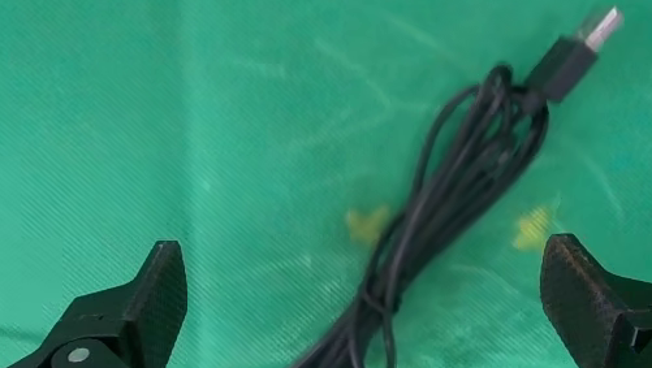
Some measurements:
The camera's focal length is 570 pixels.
(1) How far is the USB plug located at column 597, row 30 to the spot at column 538, row 73? Use a full sentence.
Solution: As the crow flies, the USB plug located at column 597, row 30 to the spot at column 538, row 73 is 0.024m.
(2) Depth to the USB plug located at column 597, row 30, please. Use a full sentence.
Solution: The USB plug located at column 597, row 30 has a depth from the camera of 0.186m.
(3) Please tell me the depth of the spot at column 538, row 73 as seen from the camera. Use a full sentence.
Solution: The camera is separated from the spot at column 538, row 73 by 0.185m.
